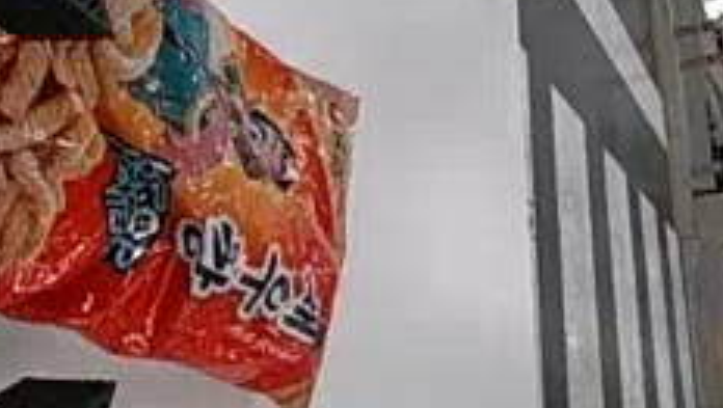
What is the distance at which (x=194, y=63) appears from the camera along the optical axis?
244 millimetres

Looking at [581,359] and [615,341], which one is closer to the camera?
[581,359]

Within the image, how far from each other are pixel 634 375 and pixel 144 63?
4.31 m

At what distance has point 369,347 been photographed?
0.40 meters

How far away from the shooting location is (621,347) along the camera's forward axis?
3853mm

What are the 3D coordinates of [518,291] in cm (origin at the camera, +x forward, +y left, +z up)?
(61.0, -14.1, -7.9)

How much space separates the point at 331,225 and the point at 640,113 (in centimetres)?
561.2

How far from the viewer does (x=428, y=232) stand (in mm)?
490

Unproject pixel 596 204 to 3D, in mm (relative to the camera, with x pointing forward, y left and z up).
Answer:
(3874, -1340, -1)

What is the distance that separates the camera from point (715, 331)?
6.54 metres

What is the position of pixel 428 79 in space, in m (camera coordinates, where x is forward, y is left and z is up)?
(0.529, -0.052, 0.097)

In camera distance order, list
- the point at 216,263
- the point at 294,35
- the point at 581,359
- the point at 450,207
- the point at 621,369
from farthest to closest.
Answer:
the point at 621,369 > the point at 581,359 > the point at 450,207 > the point at 294,35 > the point at 216,263

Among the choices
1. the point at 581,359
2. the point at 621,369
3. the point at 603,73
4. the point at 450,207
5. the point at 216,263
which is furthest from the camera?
the point at 603,73

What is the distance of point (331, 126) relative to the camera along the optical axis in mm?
328

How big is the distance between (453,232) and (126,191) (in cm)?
33.2

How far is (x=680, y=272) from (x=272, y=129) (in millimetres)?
6334

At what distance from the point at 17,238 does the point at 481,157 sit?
0.45m

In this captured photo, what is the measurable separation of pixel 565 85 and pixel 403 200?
11.364 feet

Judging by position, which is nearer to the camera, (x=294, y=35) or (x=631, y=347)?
(x=294, y=35)

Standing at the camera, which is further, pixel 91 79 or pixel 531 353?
pixel 531 353

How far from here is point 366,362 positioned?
0.40m

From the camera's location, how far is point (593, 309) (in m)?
3.49

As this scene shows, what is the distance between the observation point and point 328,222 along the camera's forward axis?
302 mm
